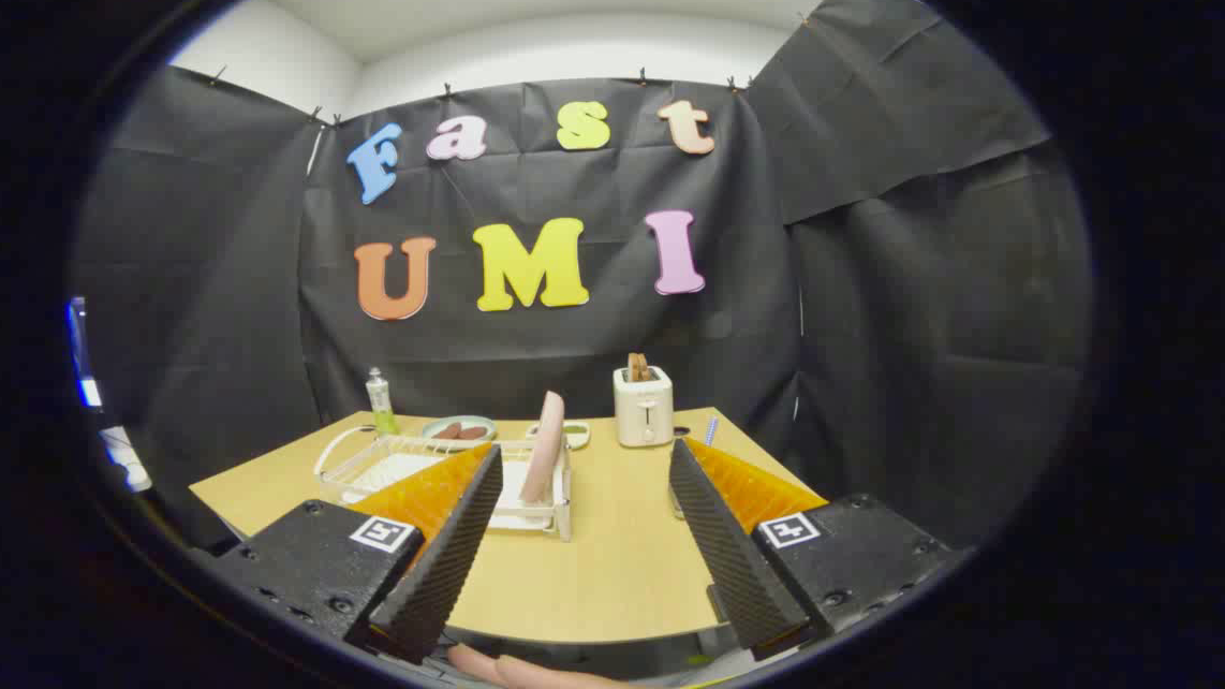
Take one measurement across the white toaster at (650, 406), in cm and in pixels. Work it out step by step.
True size ≈ 12.1 cm
Opposite edges: (614, 408), (672, 405)
Size in the image = √((672 − 614)² + (408 − 405)²) = 58 px
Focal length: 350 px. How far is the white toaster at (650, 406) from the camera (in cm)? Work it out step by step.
Depth = focal length × true size / size in the image = 350 × 12.1 / 58 = 73.0 cm
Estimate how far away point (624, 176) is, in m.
1.03
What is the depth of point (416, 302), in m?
1.00
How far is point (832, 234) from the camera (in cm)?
78.2
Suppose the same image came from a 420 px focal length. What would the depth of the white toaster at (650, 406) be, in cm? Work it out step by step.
Depth = focal length × true size / size in the image = 420 × 12.1 / 58 = 87.6 cm
